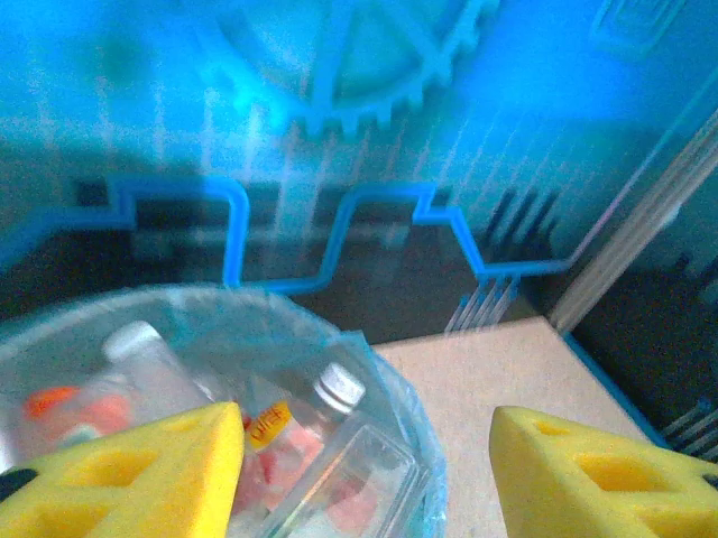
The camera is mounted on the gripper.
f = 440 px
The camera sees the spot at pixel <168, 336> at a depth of 30.1 cm.
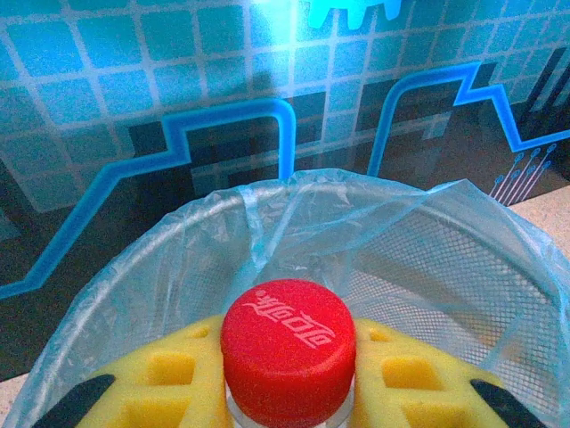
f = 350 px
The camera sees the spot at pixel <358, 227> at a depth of 23.4 cm.
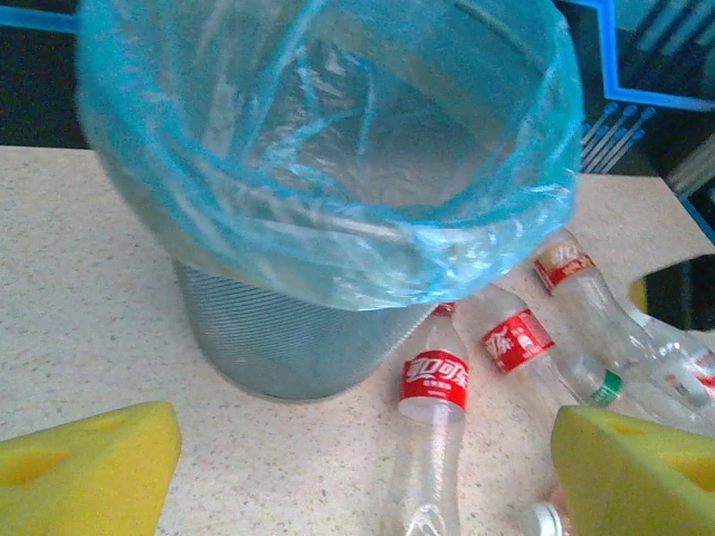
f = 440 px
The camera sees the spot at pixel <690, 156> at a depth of 75.4 cm.
